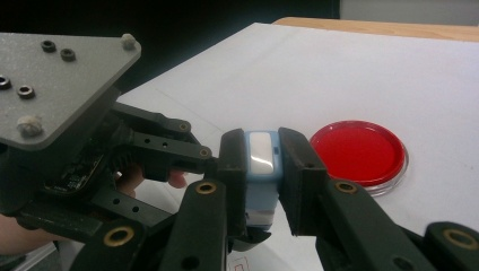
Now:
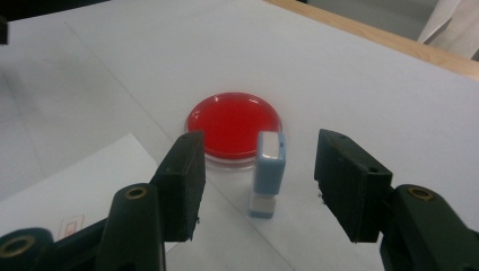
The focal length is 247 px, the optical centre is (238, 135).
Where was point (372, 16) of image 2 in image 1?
[415, 11]
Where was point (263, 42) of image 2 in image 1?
[340, 67]
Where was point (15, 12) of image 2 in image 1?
[117, 90]
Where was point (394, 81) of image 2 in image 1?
out of view
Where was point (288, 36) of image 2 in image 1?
[362, 56]
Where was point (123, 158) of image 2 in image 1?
hidden
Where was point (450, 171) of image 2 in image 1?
out of view
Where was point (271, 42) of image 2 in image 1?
[348, 66]
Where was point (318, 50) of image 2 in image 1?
[400, 63]
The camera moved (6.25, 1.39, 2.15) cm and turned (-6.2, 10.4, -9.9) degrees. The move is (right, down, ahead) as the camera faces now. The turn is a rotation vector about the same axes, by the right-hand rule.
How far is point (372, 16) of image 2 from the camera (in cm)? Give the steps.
Same point in image 1: (415, 11)
Lens distortion: small
Corrected for the turn = (415, 11) rotated by (6.2, -10.4, 9.9) degrees = (380, 20)
Shift in x = 380 - 372 = 8 px, too small to triangulate
Depth by eye ~ 140.9 cm
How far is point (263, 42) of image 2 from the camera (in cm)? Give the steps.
Same point in image 1: (340, 67)
Lens distortion: small
Corrected for the turn = (340, 67) rotated by (6.2, -10.4, 9.9) degrees = (305, 57)
Shift in x = 305 - 263 = 42 px
Pixels from centre = 305 - 238 = 67 px
Depth = (focal length * move right - pixels from centre * move ahead) / shift = (247 * 6.25 - 67 * 2.15) / 42 = (1543.75 - 144.05) / 42 = 1399.7 / 42 = 33.3 cm
